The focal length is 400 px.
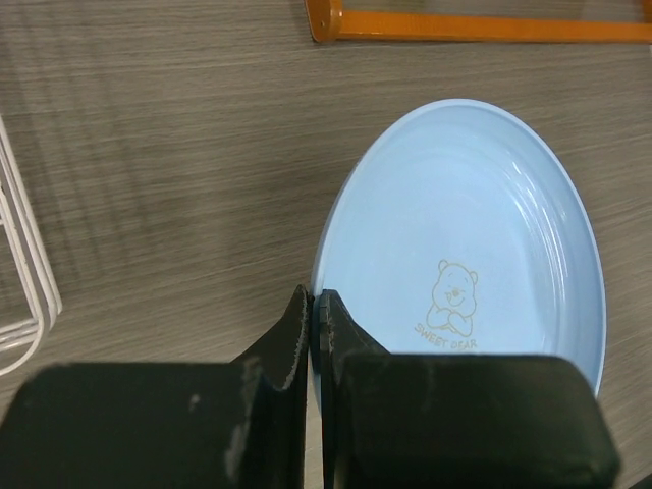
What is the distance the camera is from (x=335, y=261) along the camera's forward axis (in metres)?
0.163

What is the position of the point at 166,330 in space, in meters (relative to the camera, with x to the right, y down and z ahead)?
(-0.114, 0.060, 0.284)

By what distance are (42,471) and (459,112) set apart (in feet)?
0.647

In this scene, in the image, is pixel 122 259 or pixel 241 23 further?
pixel 241 23

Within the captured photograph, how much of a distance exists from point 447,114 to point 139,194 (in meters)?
0.216

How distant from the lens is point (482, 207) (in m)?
0.212

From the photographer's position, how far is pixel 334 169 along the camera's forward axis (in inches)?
13.33

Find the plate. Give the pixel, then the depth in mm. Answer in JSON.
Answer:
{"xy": [469, 245], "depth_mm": 210}

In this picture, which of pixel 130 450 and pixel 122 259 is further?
pixel 122 259

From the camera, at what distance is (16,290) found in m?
0.254

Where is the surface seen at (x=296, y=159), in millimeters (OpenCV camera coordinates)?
(-25, -71, 327)

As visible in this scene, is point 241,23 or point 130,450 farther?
point 241,23

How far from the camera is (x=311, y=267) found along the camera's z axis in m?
0.325

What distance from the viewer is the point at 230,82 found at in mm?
313

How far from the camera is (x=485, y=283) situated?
21.6 centimetres

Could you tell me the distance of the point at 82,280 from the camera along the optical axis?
0.268 m

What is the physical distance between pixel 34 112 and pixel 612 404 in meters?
0.600

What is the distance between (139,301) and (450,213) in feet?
0.709
